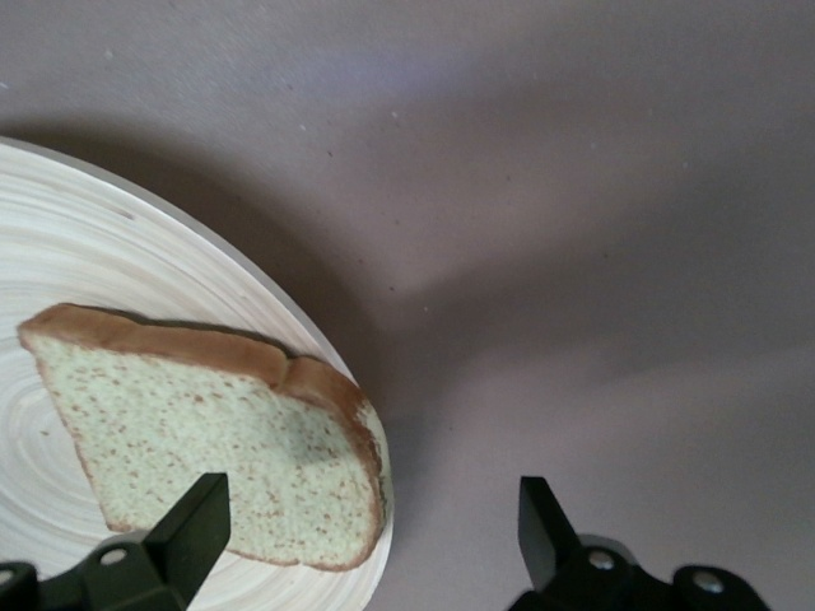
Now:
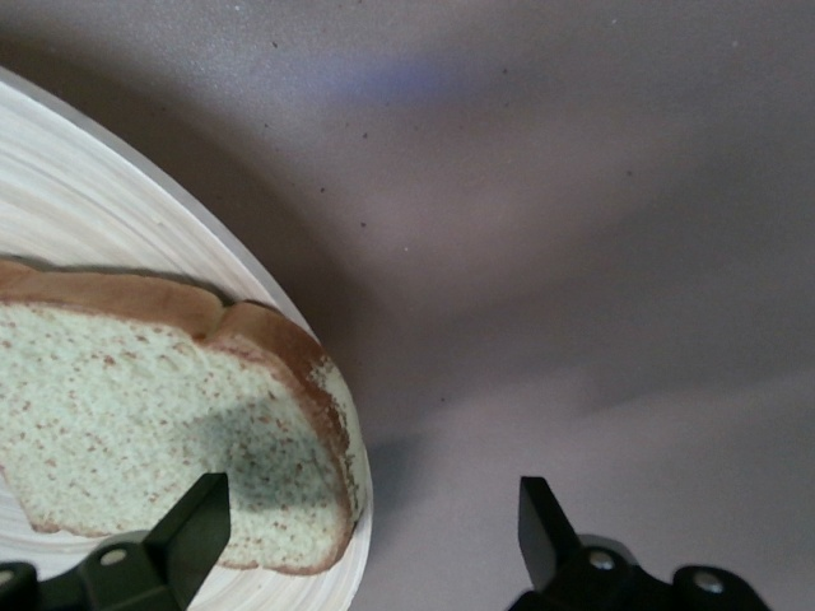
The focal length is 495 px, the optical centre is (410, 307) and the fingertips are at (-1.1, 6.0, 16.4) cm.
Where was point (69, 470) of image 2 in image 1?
[149, 481]
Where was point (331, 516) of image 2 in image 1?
[364, 523]
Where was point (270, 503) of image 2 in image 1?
[315, 512]
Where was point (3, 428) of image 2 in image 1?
[98, 445]
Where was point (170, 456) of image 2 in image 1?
[237, 473]
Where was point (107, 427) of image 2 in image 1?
[188, 448]
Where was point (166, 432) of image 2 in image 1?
[237, 454]
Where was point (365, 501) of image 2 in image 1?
[390, 511]
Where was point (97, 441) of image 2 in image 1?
[177, 458]
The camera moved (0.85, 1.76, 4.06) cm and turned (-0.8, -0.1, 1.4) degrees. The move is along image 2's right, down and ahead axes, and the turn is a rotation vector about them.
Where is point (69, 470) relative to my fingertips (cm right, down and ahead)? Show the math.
Same point in image 1: (149, 481)
Lens distortion: small
Corrected for the turn = (149, 481) rotated by (0.8, 0.1, -1.4) degrees = (156, 479)
Parallax in x = 156 - 69 = 87 px
Pixels from centre = 156 - 410 = -254 px
Depth = (focal length * move right - pixels from centre * move ahead) / parallax = (495 * 0.85 - (-254) * 4.06) / 87 = (420.75 - (-1031.24)) / 87 = 1451.99 / 87 = 16.7 cm
Right of the camera: about -11.7 cm
Down from the camera: about 5.6 cm
From the fingertips = (right, down, depth) - fingertips = (-11.7, 5.6, 16.7) - (-1.1, 6.0, 16.4) = (-10.6, -0.4, 0.3) cm
If I closed now, would that point be between the fingertips? no
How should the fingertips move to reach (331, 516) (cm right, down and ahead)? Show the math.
Same point in image 1: (364, 523)
Lens distortion: small
Corrected for the turn = (364, 523) rotated by (0.8, 0.1, -1.4) degrees = (370, 516)
Parallax in x = 370 - 331 = 39 px
Pixels from centre = 370 - 410 = -40 px
Depth = (focal length * move right - pixels from centre * move ahead) / parallax = (495 * 0.85 - (-40) * 4.06) / 39 = (420.75 - (-162.4)) / 39 = 583.15 / 39 = 15.0 cm
Right of the camera = (x - centre x) * depth / focal length = (331 - 410) * 15.0 / 495 = -2.4 cm
Down from the camera = (y - centre y) * depth / focal length = (516 - 307) * 15.0 / 495 = 6.3 cm
From the fingertips = (right, down, depth) - fingertips = (-2.4, 6.3, 15.0) - (-1.1, 6.0, 16.4) = (-1.3, 0.3, -1.4) cm
If I closed now, would that point be between the fingertips? yes
